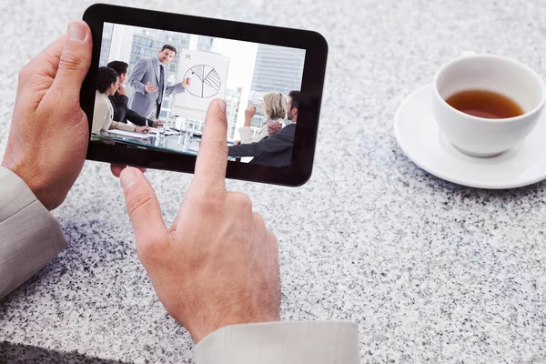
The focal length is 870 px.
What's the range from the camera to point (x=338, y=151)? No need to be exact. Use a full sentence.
The distance from the camera to point (x=338, y=151) is 78 cm.
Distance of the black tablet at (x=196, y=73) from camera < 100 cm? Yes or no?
Yes
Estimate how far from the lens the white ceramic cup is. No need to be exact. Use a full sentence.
The picture puts the white ceramic cup at a depth of 76 cm.
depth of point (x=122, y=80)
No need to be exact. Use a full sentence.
The estimated depth of point (x=122, y=80) from the camera is 70 cm.
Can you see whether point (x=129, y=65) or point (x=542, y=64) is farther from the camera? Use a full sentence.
In terms of distance to the camera, between point (x=129, y=65) and point (x=542, y=64) the larger belongs to point (x=542, y=64).
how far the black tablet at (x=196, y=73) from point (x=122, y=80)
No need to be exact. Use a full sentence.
The black tablet at (x=196, y=73) and point (x=122, y=80) sit about 6 cm from each other.
